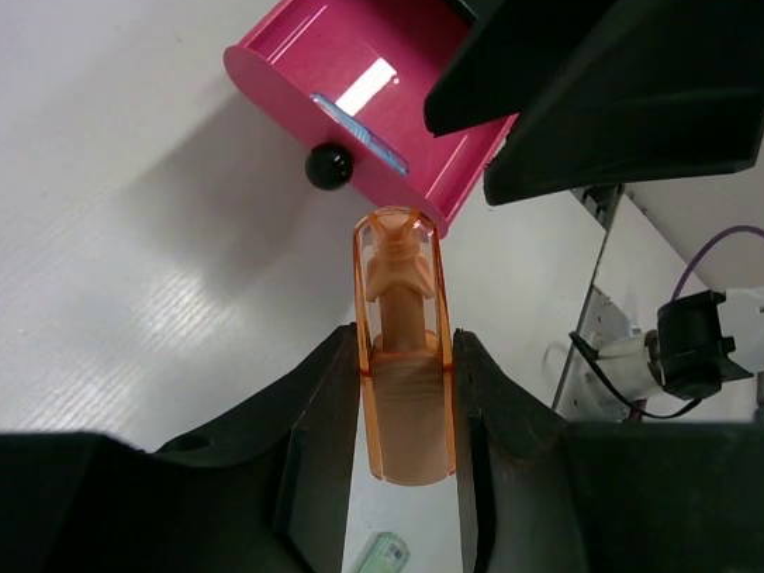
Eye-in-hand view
range to the round black knob seen at <329, 161>	34 cm
the round black knob seen at <329, 161> width	3 cm
